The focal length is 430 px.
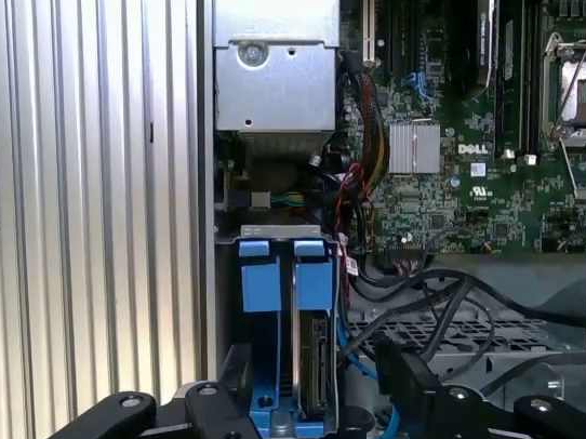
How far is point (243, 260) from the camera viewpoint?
0.778 ft

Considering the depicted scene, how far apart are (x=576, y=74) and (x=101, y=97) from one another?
398 mm

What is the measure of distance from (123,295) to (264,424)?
0.199 meters

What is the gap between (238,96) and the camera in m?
0.225

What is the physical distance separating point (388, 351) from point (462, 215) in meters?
0.260

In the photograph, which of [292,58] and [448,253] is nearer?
[292,58]

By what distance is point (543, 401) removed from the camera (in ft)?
0.362

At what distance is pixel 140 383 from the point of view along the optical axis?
0.386 m

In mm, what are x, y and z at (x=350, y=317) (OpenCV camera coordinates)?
(52, 88, 384)

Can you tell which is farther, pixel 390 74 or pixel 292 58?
pixel 390 74

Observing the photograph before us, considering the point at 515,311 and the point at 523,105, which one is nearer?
the point at 523,105

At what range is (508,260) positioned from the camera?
0.397m

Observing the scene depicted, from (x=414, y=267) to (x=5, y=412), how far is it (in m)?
0.393

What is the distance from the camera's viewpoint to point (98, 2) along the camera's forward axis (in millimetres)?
378

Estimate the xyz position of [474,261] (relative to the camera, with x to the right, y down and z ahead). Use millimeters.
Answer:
(167, 38, 394)

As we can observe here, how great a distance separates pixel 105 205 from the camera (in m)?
0.383

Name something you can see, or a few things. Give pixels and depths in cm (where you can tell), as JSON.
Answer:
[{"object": "thin blue cable", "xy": [393, 428]}, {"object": "green board", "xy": [462, 181], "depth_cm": 37.9}, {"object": "disk", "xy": [315, 364], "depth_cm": 24.5}]

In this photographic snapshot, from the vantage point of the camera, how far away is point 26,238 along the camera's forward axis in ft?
1.241
